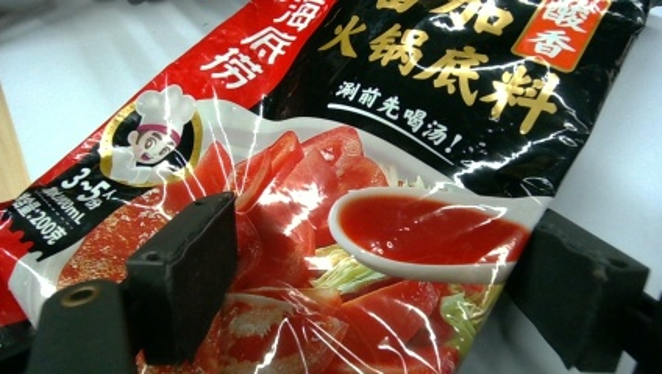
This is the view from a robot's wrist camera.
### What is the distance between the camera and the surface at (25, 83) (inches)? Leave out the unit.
8.5

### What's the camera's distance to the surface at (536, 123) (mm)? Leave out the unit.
93

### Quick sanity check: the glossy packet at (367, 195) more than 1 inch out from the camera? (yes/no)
yes

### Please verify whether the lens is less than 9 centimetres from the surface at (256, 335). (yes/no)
yes

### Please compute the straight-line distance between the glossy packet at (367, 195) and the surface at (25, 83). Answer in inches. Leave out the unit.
10.1

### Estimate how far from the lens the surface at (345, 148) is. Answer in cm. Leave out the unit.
10.0

